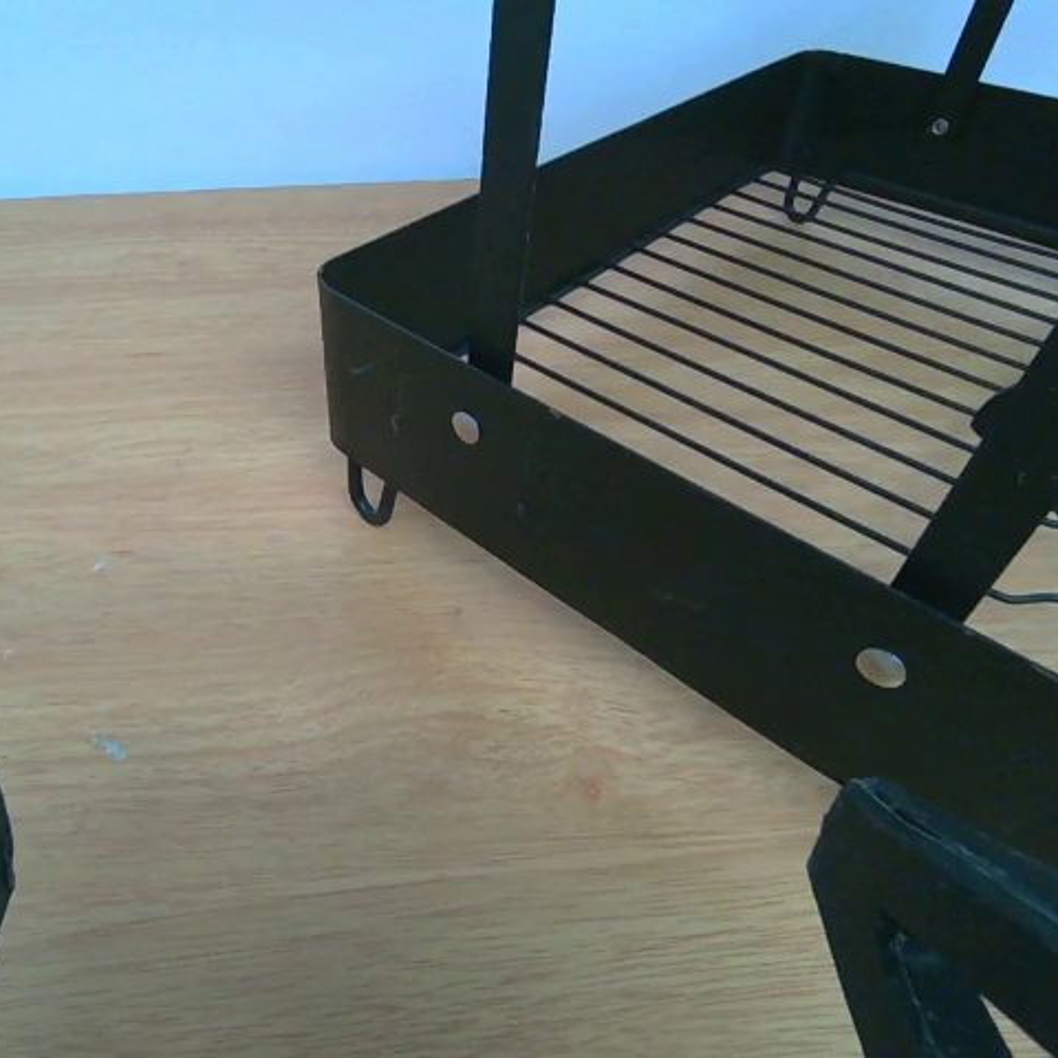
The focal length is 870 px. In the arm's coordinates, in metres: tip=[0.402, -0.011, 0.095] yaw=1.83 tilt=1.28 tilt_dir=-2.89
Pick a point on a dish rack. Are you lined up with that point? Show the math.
Dish rack: pixel (836, 274)
Where the gripper would land, going straight down: below the picture
Gap right in the picture ≈ 0.175 m
Gap up in the picture ≈ 0.289 m
Picture right, in the arm's axes = (cos(yaw), sin(yaw)) = (cos(1.83), sin(1.83)) = (-0.256, 0.967)
Picture up, in the arm's axes = (-sin(yaw), cos(yaw)) = (-0.967, -0.256)
Move = gap right × picture right + gap up × picture up = 0.175 × (-0.256, 0.967) + 0.289 × (-0.967, -0.256) = (-0.324, 0.095) m
Goal = tip + move = (0.402, -0.011) + (-0.324, 0.095) = (0.078, 0.084) m
Distance to move = √((-0.324)² + 0.095²) = 0.338 m
Lined up (within 0.02 m)? 0.338 ≥ 0.02, so no
